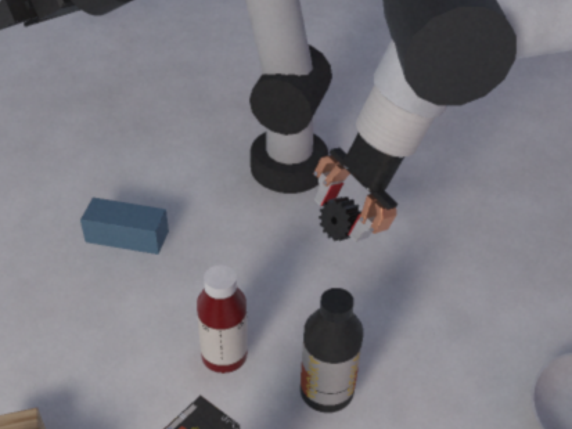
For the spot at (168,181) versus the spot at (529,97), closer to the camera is the spot at (168,181).
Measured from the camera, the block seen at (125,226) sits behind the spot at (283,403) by 120 millimetres.
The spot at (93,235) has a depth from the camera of 911 millimetres.
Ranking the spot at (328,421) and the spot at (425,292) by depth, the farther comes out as the spot at (425,292).
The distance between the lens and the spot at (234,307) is 737 millimetres.
